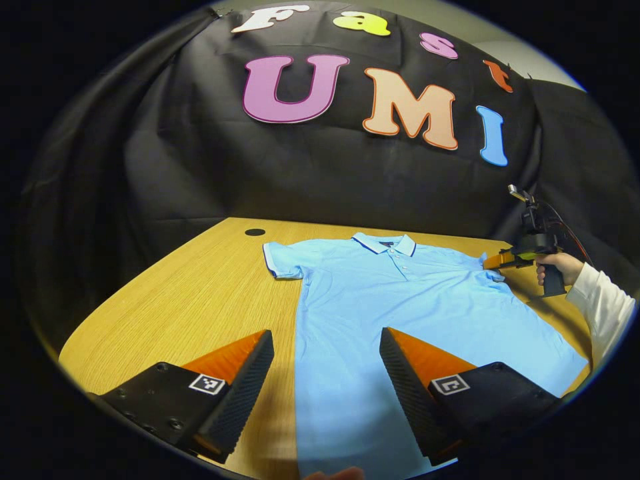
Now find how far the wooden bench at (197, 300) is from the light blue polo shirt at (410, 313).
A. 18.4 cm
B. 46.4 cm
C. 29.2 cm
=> C.
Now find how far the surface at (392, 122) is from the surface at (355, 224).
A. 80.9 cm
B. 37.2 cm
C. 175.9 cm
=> B.
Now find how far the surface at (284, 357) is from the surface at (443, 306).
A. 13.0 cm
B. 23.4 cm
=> B.
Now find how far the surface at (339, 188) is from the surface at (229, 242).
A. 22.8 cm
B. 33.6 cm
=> B.
